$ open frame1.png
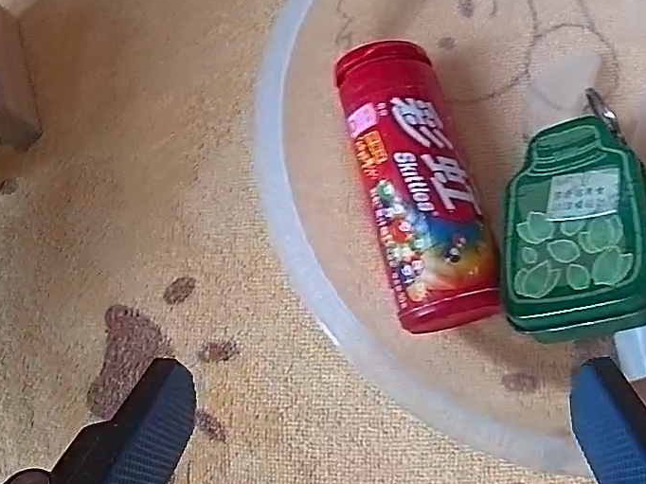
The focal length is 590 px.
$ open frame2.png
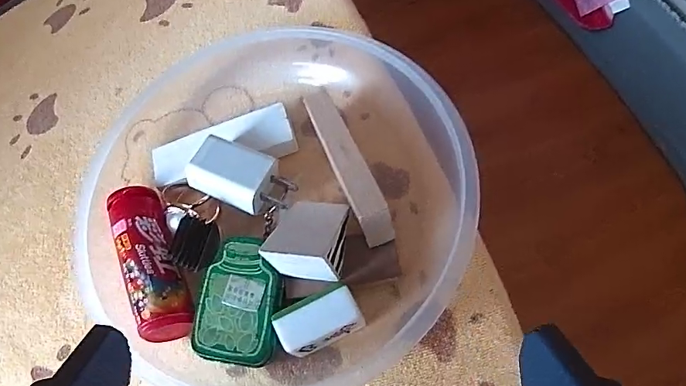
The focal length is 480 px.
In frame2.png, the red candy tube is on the left.
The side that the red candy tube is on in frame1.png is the right.
